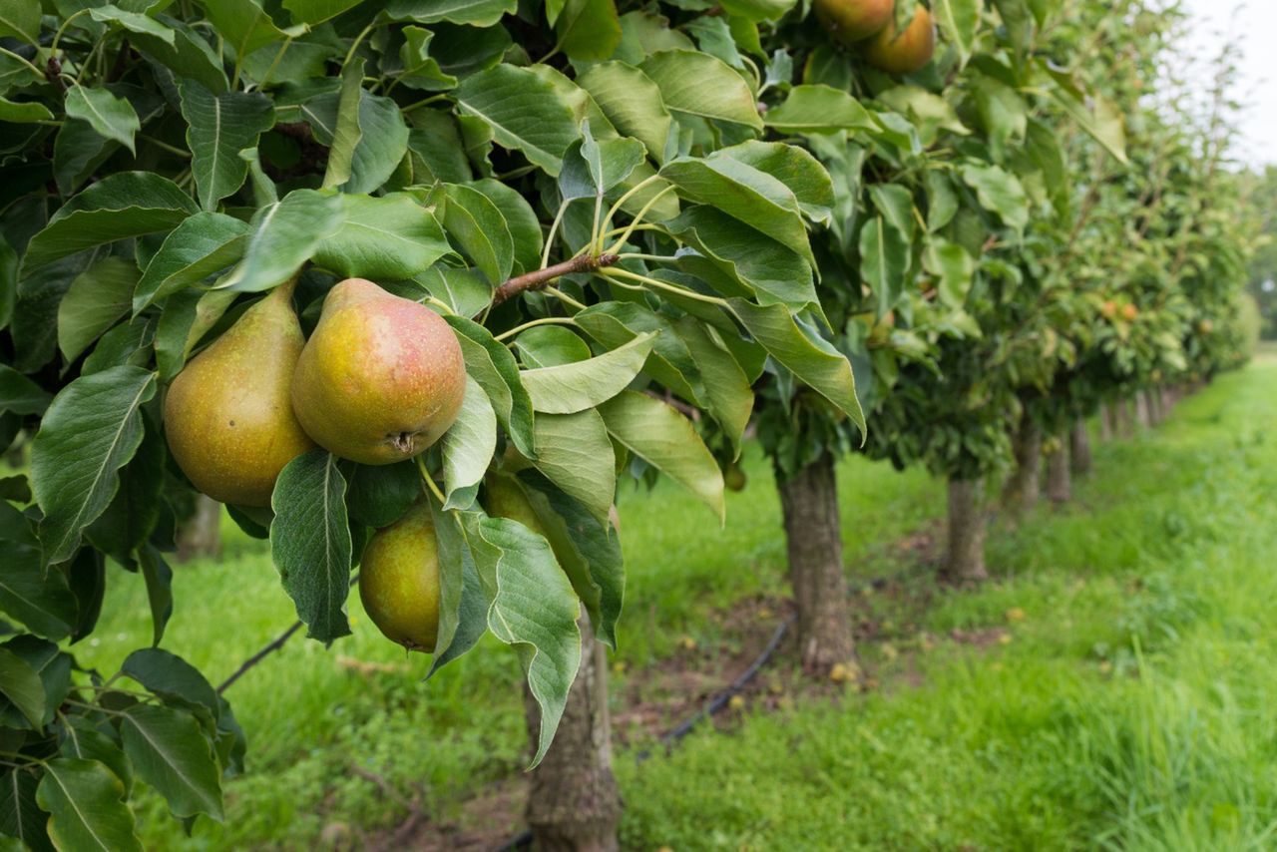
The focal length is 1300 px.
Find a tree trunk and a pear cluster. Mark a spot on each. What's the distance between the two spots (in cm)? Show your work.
Tree trunk: pixel (817, 568), depth ~ 316.9 cm
Pear cluster: pixel (314, 388), depth ~ 56.5 cm
Difference in the image plane ~ 68.1 cm
Depth difference = 316.9 - 56.5 = 260.4 cm
Straight-line distance = sqrt(difference in the image plane**2 + depth difference**2) = sqrt(68.1**2 + 260.4**2) = 269.2 cm
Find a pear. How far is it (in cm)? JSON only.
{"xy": [240, 406], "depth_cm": 58.7}
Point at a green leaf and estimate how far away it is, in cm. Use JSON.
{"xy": [532, 614], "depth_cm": 59.1}
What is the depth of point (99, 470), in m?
0.621
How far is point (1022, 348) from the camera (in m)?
3.206
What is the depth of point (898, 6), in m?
1.104
